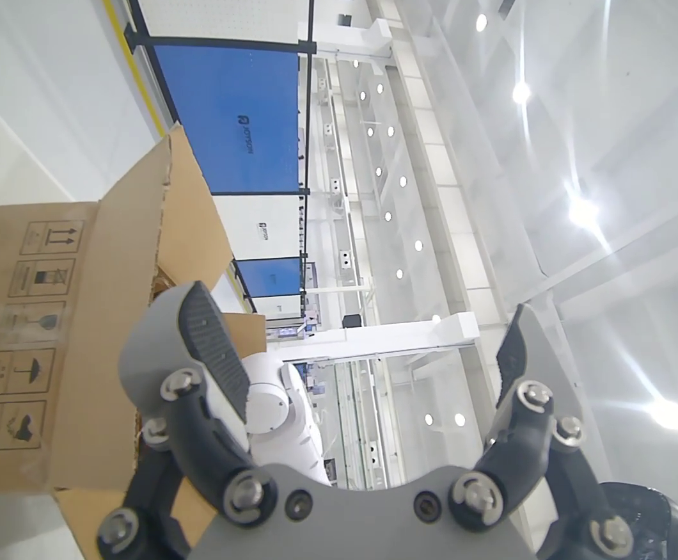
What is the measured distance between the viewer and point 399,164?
765.5 cm

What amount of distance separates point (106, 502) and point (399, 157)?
8272 millimetres

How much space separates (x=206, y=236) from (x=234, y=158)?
2.586m

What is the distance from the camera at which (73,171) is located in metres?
1.398

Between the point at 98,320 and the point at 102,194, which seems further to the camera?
the point at 102,194

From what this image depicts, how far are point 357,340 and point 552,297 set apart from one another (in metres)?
3.312

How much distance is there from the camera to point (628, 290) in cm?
335.5

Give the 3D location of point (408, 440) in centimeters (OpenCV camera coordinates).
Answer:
(160.3, 371.5, 682.3)

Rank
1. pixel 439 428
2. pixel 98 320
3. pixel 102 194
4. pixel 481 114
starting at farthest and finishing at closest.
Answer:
pixel 439 428
pixel 481 114
pixel 102 194
pixel 98 320

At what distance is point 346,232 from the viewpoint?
8.324 m

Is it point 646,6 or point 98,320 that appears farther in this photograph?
point 646,6

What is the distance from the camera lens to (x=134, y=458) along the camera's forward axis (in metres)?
0.155

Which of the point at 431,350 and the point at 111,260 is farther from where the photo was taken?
the point at 431,350

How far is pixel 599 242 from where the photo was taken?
11.965 ft

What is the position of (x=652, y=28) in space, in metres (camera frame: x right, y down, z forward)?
(3.467, -2.847, 2.802)

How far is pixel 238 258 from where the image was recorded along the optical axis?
4110 mm

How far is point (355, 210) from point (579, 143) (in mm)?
5446

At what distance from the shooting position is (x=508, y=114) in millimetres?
4892

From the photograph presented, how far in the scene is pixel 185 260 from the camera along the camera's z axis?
0.437 meters

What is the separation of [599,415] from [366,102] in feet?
30.492

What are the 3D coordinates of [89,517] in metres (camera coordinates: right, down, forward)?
(-0.182, 0.171, 0.213)

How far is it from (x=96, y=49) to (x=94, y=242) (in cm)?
201.9

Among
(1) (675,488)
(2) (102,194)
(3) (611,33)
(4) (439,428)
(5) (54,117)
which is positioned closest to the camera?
(5) (54,117)
